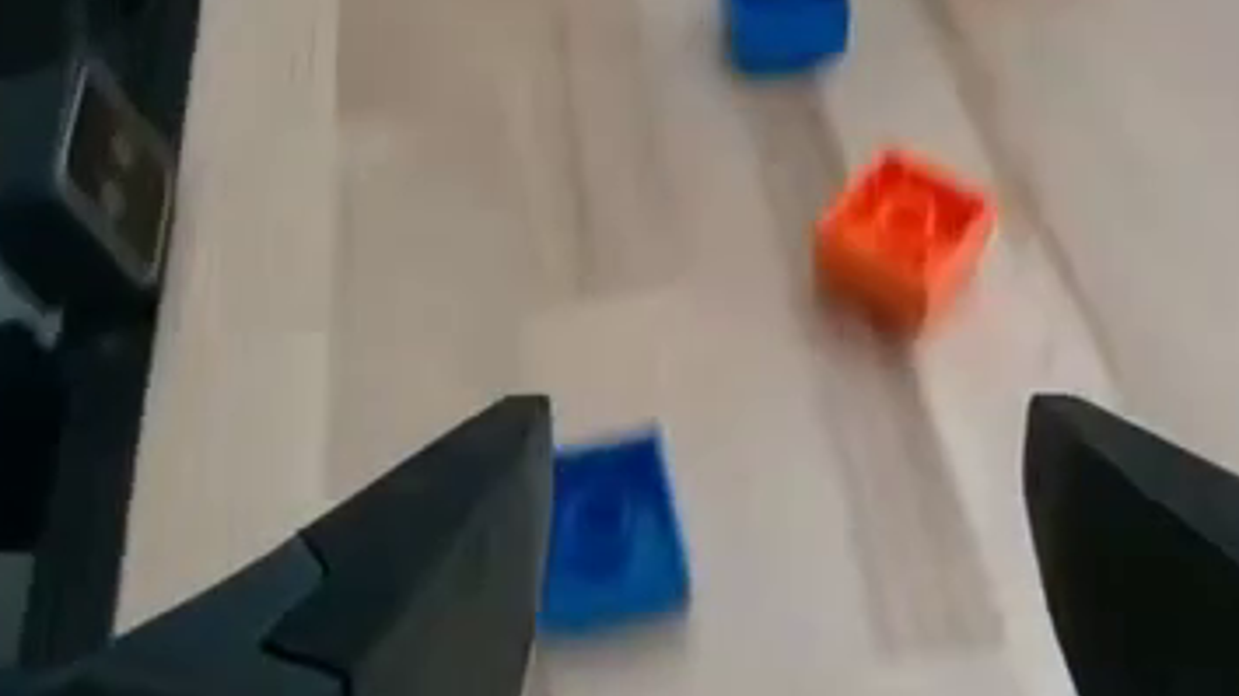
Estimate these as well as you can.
Looking at the orange block at x=904, y=236, how wide is it? Use metres. Roughly is fine. Leave out the unit.

0.04

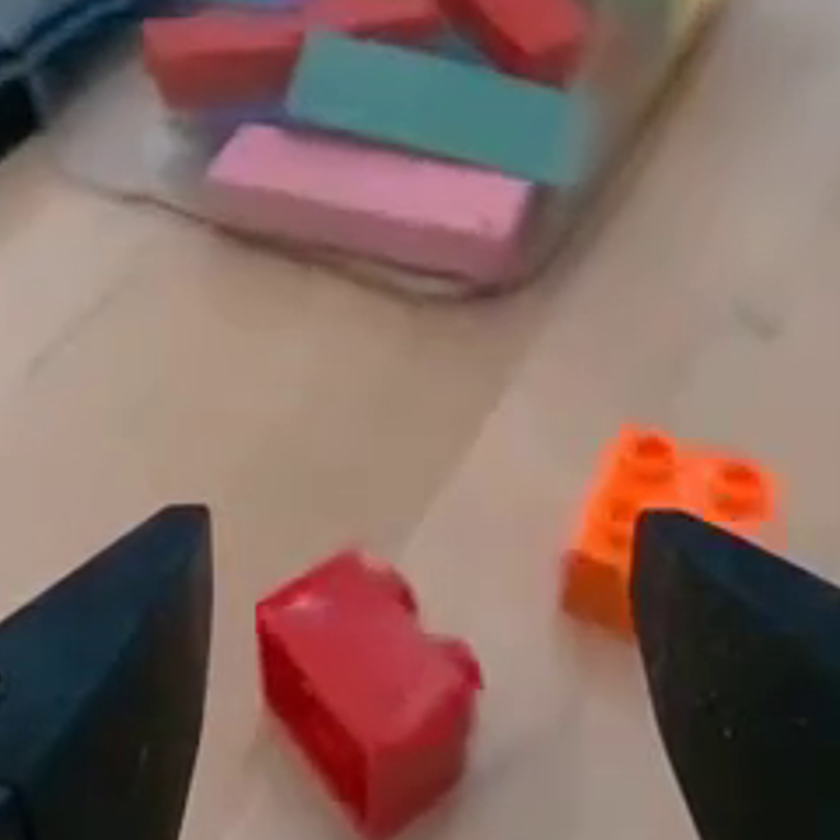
Looking at the small red block at x=365, y=691, how wide is it? Use metres. Roughly is fine. Leave out the unit.

0.04

